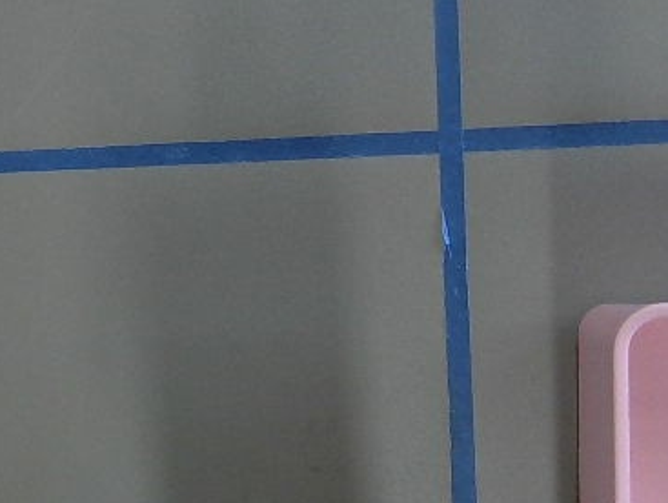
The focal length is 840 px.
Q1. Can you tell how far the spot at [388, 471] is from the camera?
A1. ~0.371 m

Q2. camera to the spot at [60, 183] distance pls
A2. ~0.379 m

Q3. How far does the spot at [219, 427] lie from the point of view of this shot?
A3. ~0.377 m

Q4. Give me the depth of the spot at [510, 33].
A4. ~0.360 m

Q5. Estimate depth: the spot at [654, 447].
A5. ~0.358 m

